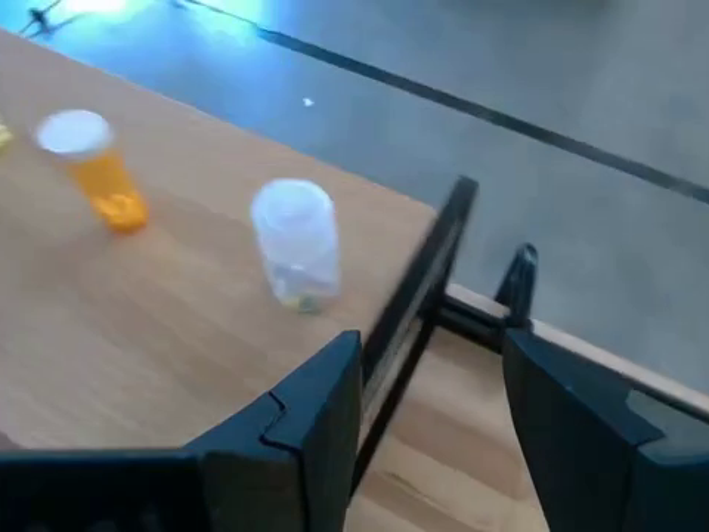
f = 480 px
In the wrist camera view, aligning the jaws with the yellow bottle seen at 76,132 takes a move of 5.9 inches left and 1.5 inches up.
